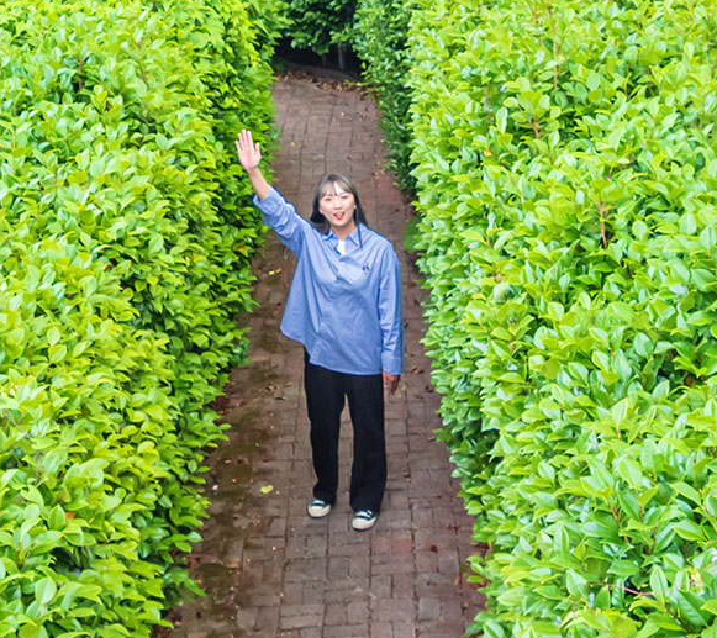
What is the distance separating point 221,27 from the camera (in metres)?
7.01

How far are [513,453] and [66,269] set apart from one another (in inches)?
73.6

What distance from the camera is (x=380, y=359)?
582 cm

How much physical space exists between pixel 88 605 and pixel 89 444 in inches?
21.7

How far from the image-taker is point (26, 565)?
110 inches

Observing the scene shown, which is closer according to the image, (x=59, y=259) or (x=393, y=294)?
(x=59, y=259)

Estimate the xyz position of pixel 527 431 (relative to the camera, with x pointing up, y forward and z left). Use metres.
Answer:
(-0.37, 3.30, -0.55)

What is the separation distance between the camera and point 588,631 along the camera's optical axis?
7.91 ft

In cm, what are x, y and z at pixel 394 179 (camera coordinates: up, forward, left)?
(146, 1069, -38)

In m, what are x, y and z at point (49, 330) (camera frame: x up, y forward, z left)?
(-0.04, 3.60, 1.10)

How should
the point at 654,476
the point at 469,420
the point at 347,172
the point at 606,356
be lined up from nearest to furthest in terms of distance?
the point at 654,476, the point at 606,356, the point at 469,420, the point at 347,172

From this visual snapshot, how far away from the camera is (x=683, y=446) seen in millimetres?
2650

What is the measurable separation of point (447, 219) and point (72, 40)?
2.46 metres

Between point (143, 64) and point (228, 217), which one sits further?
point (228, 217)

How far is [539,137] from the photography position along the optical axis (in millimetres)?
4873

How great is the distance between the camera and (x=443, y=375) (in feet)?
17.5

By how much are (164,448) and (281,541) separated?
76.9 inches

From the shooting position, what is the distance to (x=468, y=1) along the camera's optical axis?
665 cm

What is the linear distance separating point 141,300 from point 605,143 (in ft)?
7.08

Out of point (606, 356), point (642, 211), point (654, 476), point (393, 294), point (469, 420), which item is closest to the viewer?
point (654, 476)

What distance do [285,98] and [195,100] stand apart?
732 cm

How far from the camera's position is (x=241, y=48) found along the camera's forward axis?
25.3ft

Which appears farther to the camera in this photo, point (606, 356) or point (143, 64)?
point (143, 64)
